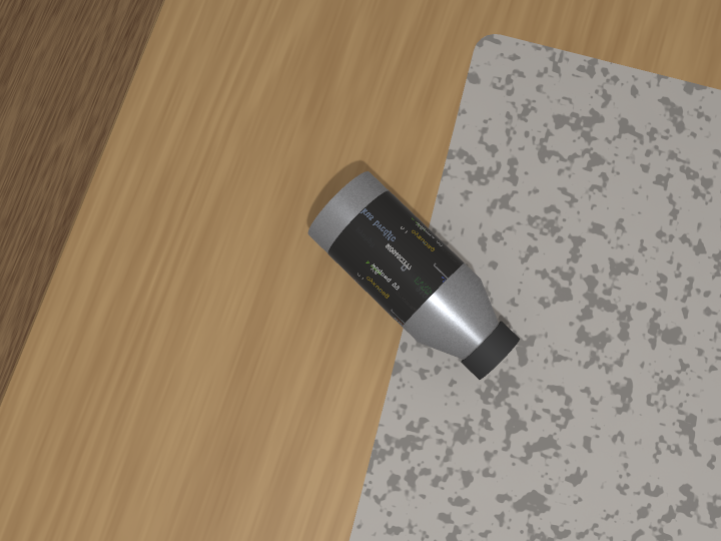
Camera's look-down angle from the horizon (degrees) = 80
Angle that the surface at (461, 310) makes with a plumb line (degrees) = 66
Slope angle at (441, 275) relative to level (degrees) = 15
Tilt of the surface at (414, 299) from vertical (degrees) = 59
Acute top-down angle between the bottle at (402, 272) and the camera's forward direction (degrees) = 50
